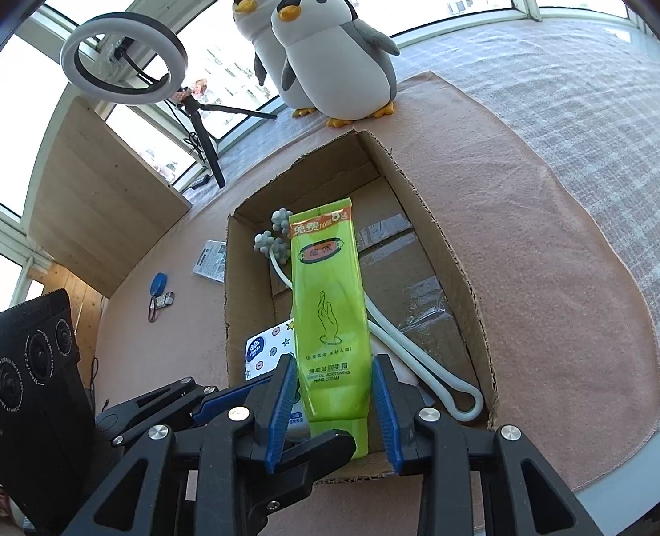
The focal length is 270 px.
The actual distance between pixel (x=424, y=297) and pixel (x=175, y=149) is close to 0.677 m.
Straight-line distance, pixel (x=435, y=133) to pixel (x=534, y=403): 0.282 m.
By my estimate, pixel (x=380, y=347) is 0.174 m from the camera.
